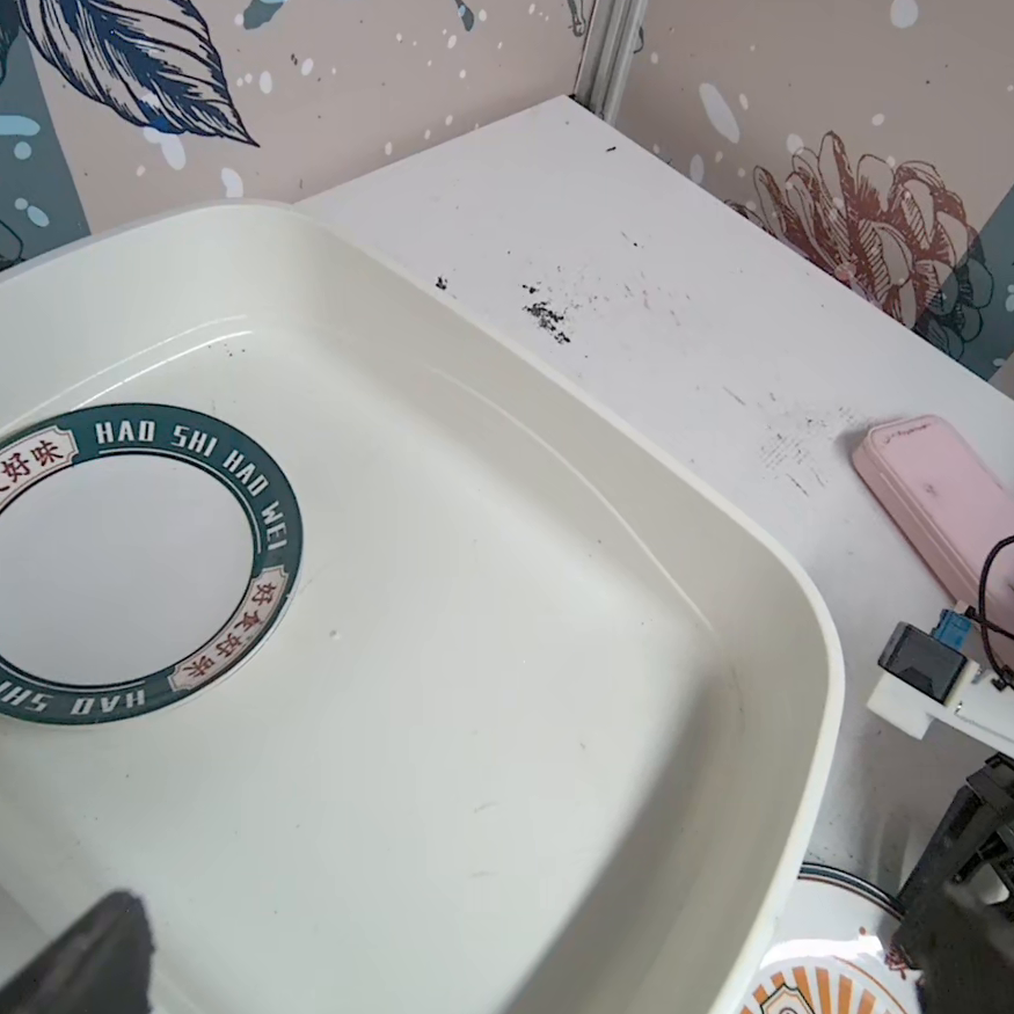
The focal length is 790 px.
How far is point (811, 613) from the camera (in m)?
0.395
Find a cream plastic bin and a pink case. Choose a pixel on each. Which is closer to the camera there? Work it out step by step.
Cream plastic bin: pixel (457, 839), depth: about 38.0 cm
Pink case: pixel (920, 468), depth: about 57.7 cm
Compare the depths: 38.0 < 57.7
Closer to the camera: cream plastic bin
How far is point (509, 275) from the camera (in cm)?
65.1
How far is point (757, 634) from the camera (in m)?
0.431
